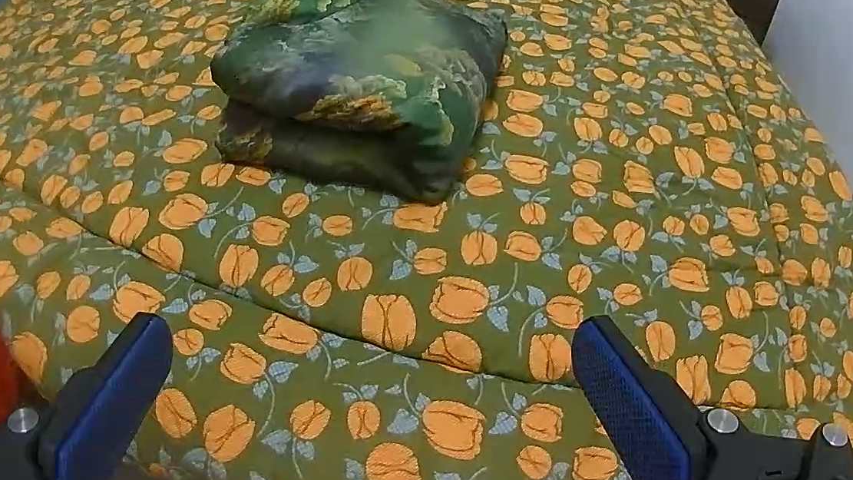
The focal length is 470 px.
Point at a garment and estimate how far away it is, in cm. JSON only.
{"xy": [347, 81], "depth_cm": 43.6}
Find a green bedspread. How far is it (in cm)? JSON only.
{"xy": [372, 392], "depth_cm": 34.3}
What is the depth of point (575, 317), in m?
0.388
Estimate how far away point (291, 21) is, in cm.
48.5
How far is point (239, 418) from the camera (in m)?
0.319
